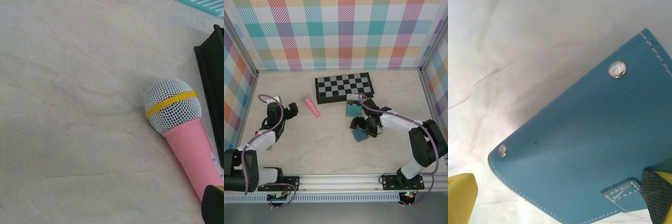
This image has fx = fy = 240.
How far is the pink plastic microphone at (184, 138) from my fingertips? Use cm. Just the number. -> 15.1
